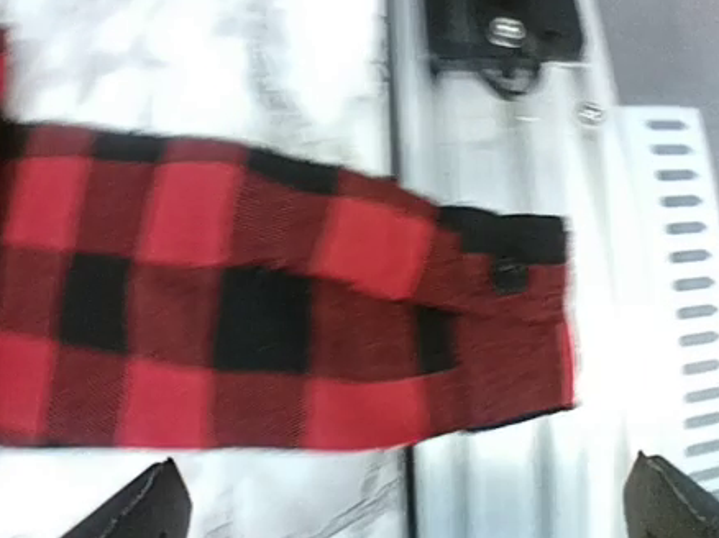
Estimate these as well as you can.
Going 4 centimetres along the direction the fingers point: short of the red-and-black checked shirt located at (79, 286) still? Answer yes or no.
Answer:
Yes
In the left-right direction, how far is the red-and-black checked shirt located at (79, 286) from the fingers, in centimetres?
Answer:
Left by 13.0 centimetres
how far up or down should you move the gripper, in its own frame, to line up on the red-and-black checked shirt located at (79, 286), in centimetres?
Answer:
Down by 2.1 centimetres
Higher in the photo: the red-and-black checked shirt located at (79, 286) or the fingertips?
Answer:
The red-and-black checked shirt located at (79, 286)
